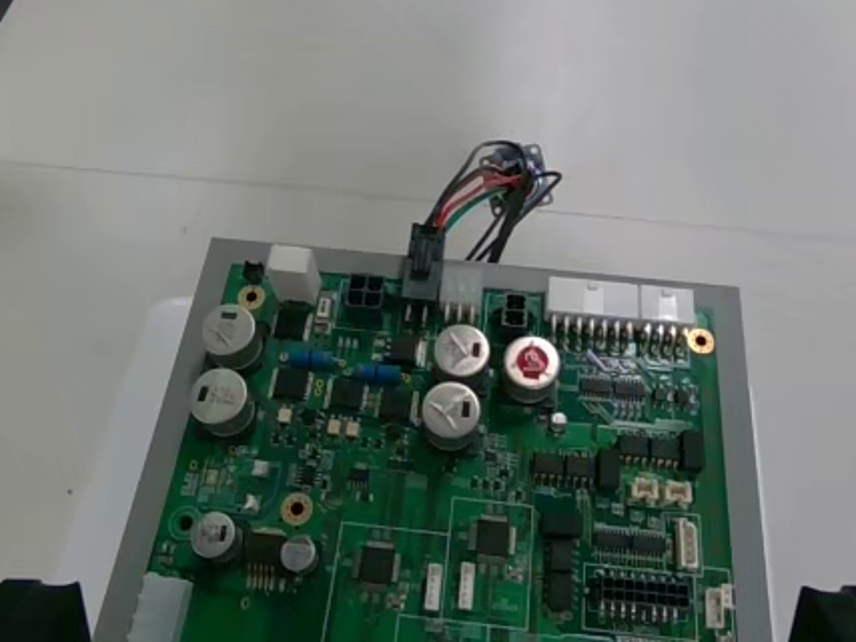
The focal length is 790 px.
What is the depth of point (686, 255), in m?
0.448
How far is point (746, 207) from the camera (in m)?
0.468
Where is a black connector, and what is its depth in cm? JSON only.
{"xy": [423, 267], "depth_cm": 27.2}
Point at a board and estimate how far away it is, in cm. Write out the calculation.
Position in the image: (554, 582)
Endpoints: (172, 476), (729, 550)
Size in pixels = sqrt((729 - 172)^2 + (550 - 476)^2) = 562 px
True size ≈ 17.2 cm
Depth = focal length * true size / size in pixels = 790 * 17.2 / 562 = 24.2 cm
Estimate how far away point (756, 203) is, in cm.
47.0
